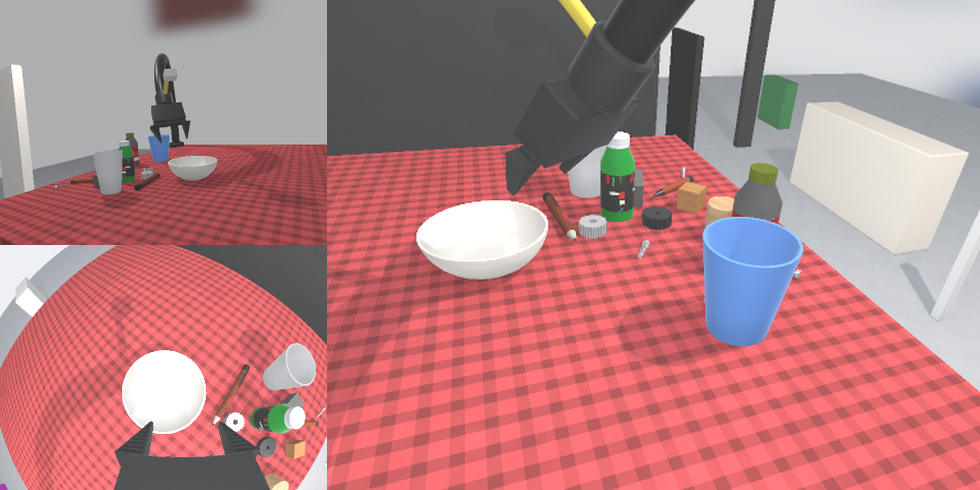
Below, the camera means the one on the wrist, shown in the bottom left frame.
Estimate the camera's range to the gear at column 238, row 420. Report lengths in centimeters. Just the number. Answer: 24.6
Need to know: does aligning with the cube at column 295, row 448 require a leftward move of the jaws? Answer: Nope
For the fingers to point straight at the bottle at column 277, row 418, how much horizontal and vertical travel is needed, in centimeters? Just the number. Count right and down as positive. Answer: 12.9, 0.7
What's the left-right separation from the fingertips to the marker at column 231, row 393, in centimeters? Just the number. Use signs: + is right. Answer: 8.6
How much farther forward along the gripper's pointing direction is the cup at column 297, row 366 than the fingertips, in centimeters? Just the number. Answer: 8.0
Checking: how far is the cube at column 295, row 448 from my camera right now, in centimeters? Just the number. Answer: 20.7
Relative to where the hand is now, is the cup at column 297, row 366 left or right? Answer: right
